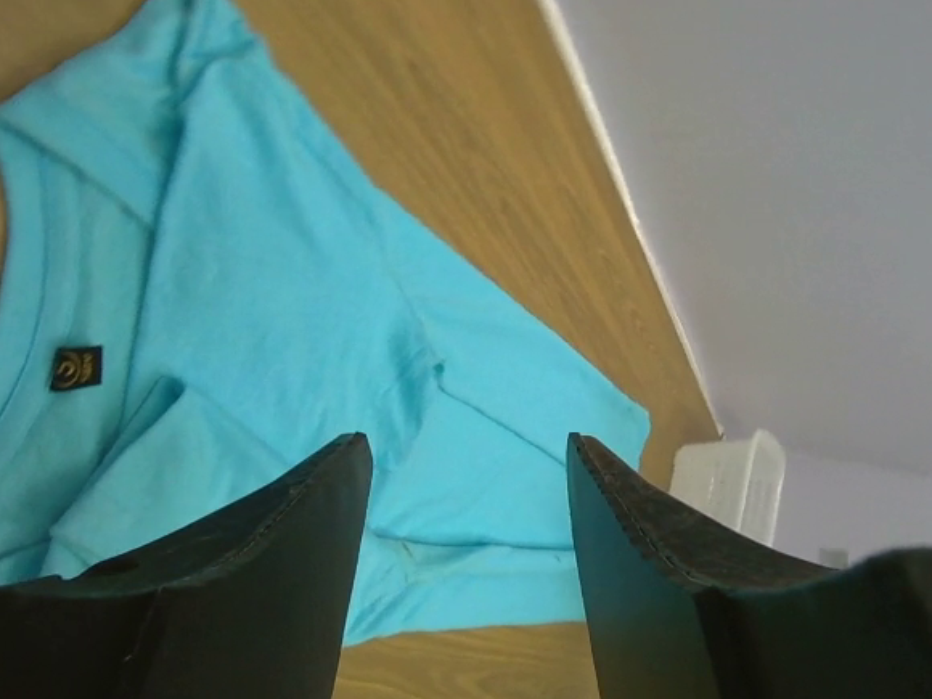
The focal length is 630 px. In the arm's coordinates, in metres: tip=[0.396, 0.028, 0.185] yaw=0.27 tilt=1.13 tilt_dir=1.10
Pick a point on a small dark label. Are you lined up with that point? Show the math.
Small dark label: pixel (76, 363)
Going straight down, the gripper lands at: (123, 379)
Gap right in the picture ≈ -0.019 m
Gap up in the picture ≈ 0.009 m
Picture right, in the arm's axes = (cos(yaw), sin(yaw)) = (cos(0.27), sin(0.27)) = (0.964, 0.267)
Picture up, in the arm's axes = (-sin(yaw), cos(yaw)) = (-0.267, 0.964)
Move = gap right · picture right + gap up · picture up = -0.019 · (0.964, 0.267) + 0.009 · (-0.267, 0.964) = (-0.021, 0.004) m
Goal = tip + move = (0.396, 0.028) + (-0.021, 0.004) = (0.375, 0.032) m
Distance to move = √((-0.021)² + 0.004²) = 0.021 m
Lined up (within 0.02 m)? 0.021 ≥ 0.02, so no
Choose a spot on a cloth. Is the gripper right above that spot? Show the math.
Cloth: pixel (272, 312)
Going straight down, the gripper lands at: (123, 379)
Gap right in the picture ≈ 0.067 m
Gap up in the picture ≈ 0.024 m
Picture right, in the arm's axes = (cos(yaw), sin(yaw)) = (cos(0.27), sin(0.27)) = (0.964, 0.267)
Picture up, in the arm's axes = (-sin(yaw), cos(yaw)) = (-0.267, 0.964)
Move = gap right · picture right + gap up · picture up = 0.067 · (0.964, 0.267) + 0.024 · (-0.267, 0.964) = (0.058, 0.041) m
Goal = tip + move = (0.396, 0.028) + (0.058, 0.041) = (0.454, 0.069) m
Distance to move = √(0.058² + 0.041²) = 0.071 m
Lined up (within 0.02 m)? 0.071 ≥ 0.02, so no
